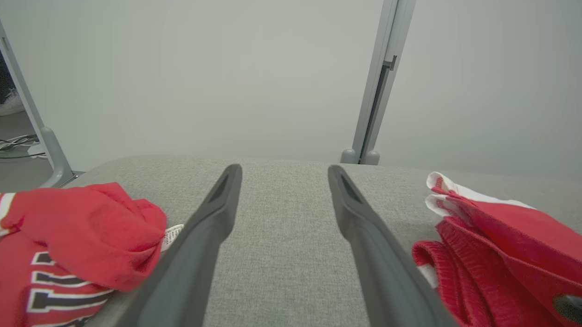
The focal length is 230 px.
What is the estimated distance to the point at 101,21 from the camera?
51.2 centimetres

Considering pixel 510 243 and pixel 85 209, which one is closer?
pixel 510 243

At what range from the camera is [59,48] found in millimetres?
549

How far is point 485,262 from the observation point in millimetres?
140

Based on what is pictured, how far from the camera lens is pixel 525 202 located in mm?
290

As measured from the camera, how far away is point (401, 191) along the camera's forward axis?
0.986 feet

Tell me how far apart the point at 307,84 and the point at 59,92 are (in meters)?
0.712

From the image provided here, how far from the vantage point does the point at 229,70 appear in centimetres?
56.2

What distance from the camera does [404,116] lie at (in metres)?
0.602

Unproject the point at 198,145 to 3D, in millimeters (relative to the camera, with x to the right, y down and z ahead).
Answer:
(-280, -55, 685)

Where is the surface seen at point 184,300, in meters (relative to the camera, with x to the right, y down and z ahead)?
(-0.027, 0.034, 0.057)

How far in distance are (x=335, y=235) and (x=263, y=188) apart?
0.366 feet

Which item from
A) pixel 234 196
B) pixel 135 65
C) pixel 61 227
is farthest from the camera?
pixel 135 65

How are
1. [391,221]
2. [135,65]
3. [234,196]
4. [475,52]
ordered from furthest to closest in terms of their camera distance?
1. [135,65]
2. [475,52]
3. [391,221]
4. [234,196]

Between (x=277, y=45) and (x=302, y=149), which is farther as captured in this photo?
(x=302, y=149)

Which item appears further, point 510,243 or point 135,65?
point 135,65

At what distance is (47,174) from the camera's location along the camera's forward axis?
2.725 feet

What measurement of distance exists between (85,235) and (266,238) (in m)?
0.138

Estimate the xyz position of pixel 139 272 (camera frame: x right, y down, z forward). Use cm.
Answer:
(-10.7, 7.7, 15.9)

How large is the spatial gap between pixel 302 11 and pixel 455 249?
52.4 centimetres

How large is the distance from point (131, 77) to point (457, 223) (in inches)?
29.14

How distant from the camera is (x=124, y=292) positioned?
17.2 centimetres

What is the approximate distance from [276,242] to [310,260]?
0.036m
